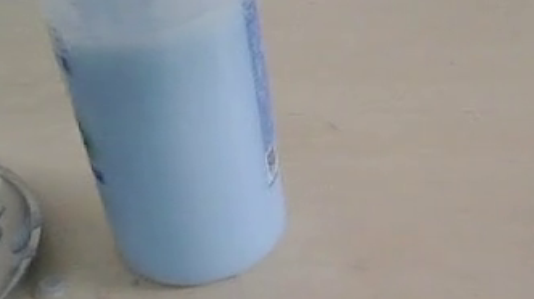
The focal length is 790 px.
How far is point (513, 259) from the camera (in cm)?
38.3
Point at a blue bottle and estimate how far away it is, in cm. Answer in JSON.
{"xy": [174, 105], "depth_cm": 32.1}
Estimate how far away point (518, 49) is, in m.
0.553
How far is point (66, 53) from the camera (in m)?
0.315
